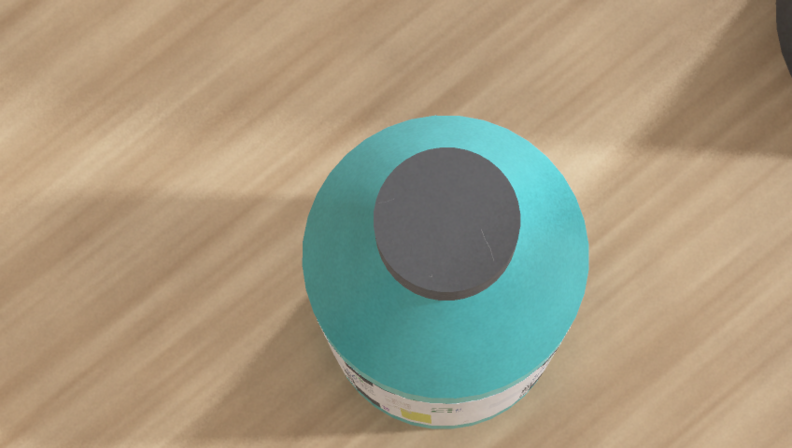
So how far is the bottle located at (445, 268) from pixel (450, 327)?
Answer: 2.7 centimeters
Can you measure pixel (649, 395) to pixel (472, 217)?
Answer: 16.1 centimeters
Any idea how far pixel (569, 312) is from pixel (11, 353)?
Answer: 18.4 centimeters
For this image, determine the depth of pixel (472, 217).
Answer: 37.4 centimeters
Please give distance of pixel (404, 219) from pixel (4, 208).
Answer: 19.3 centimeters
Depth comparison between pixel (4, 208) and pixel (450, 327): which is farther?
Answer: pixel (4, 208)
